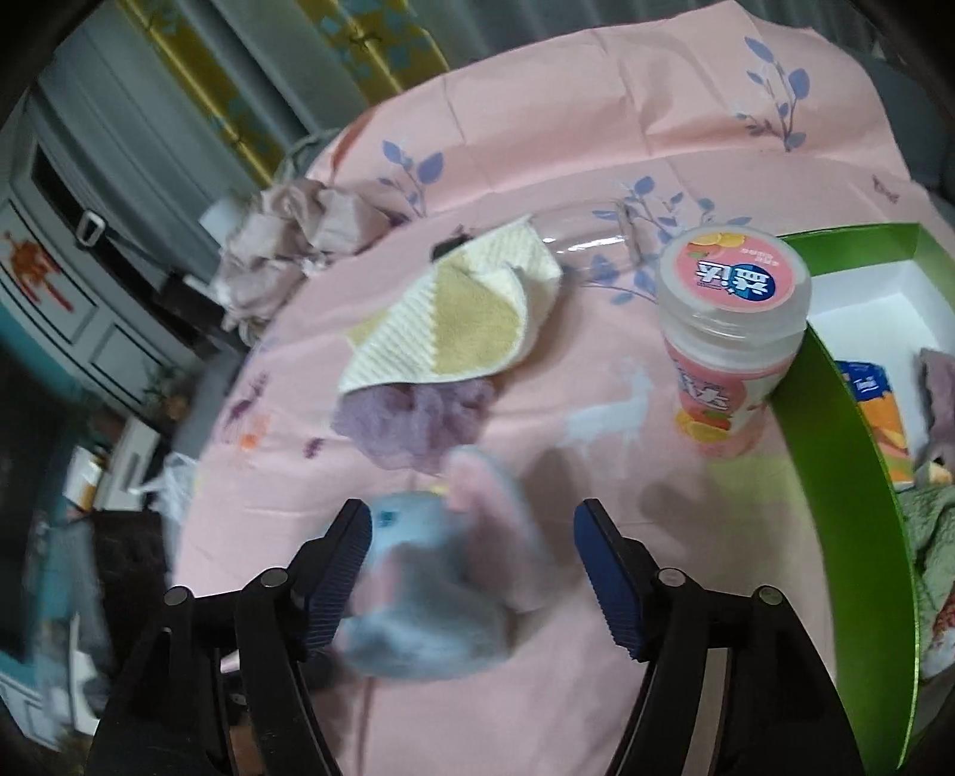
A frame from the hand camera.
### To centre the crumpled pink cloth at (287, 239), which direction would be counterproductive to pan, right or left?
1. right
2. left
1

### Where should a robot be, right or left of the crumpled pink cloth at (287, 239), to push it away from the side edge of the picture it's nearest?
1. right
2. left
2

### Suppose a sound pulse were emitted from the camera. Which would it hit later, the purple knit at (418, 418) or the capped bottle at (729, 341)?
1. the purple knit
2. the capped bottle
1

